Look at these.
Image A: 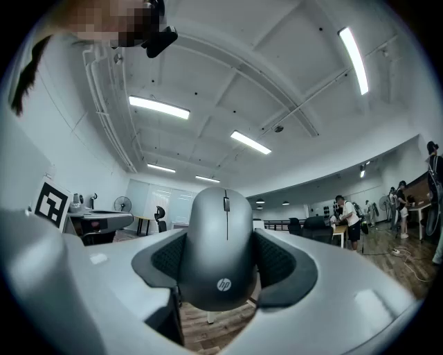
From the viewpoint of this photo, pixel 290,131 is two hundred eighty-one centimetres away.
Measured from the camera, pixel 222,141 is three hundred eighty-five centimetres away.
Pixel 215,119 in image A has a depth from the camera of two hundred eighty-nine centimetres.
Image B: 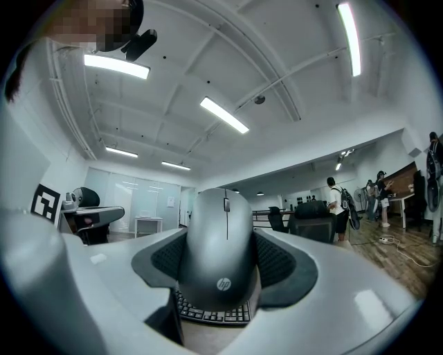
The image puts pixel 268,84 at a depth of one hundred seventy-seven centimetres.
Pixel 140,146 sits three hundred ninety-two centimetres from the camera.
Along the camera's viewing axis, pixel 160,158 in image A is four hundred ninety-four centimetres out.
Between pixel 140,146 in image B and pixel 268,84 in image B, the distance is five hundred twenty-one centimetres.
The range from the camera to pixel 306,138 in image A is two hundred seventy-eight centimetres.
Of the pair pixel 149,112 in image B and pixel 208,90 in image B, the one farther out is pixel 149,112 in image B.
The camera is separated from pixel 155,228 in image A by four hundred thirty-one centimetres.
